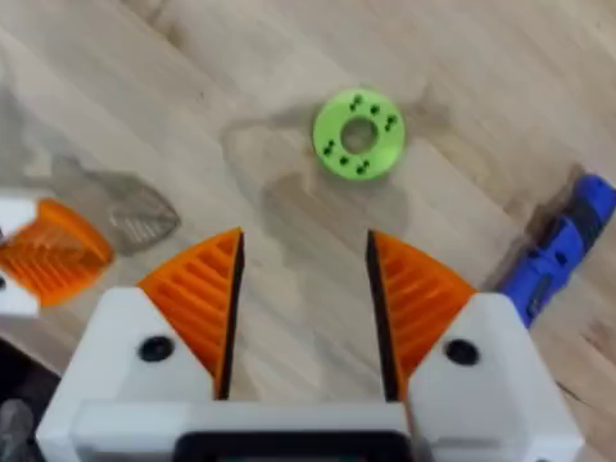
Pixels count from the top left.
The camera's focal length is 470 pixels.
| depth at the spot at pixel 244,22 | 445 mm |
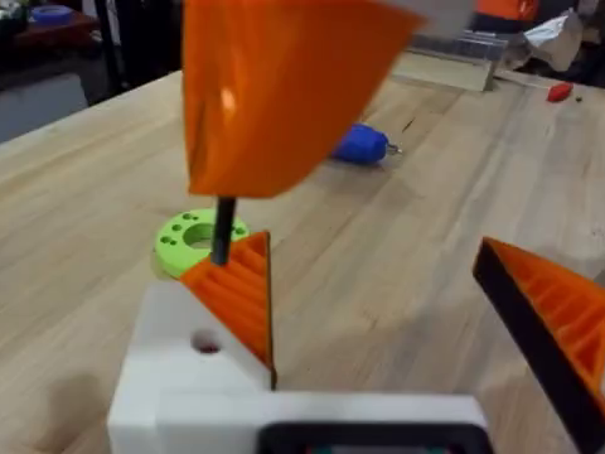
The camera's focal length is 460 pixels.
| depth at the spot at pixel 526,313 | 156 mm |
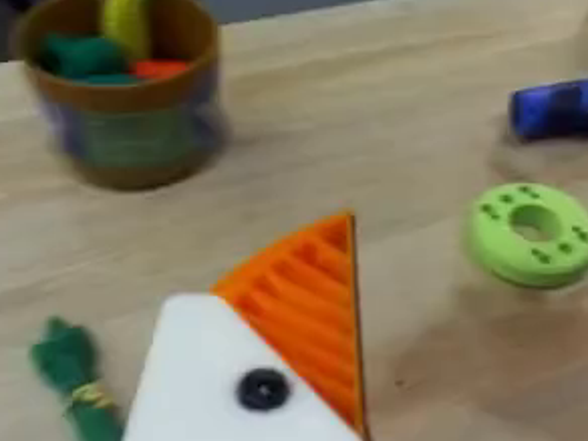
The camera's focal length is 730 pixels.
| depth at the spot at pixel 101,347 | 456 mm |
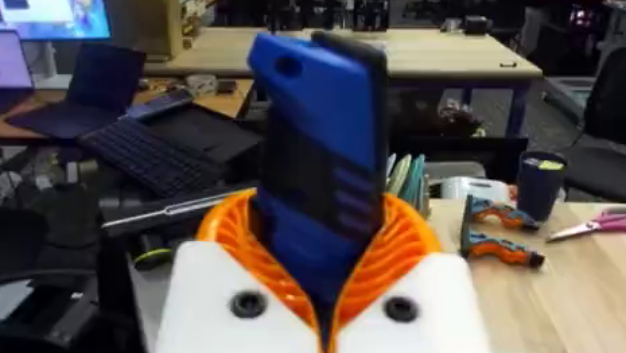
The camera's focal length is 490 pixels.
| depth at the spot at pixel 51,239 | 2306 mm |
